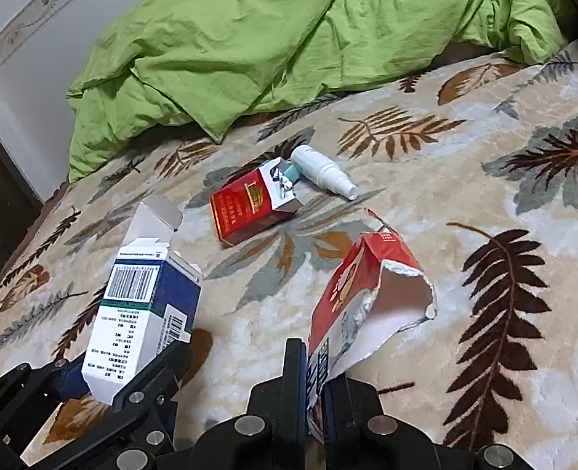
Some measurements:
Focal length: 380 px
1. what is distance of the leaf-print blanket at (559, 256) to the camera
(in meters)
approx. 0.208 m
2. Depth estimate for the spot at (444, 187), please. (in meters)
approx. 0.316 m
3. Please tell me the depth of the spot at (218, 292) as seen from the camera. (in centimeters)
approx. 32.9 cm
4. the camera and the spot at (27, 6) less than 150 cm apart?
yes
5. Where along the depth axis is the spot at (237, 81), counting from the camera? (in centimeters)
approx. 59.6 cm
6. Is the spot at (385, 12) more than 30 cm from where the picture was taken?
yes
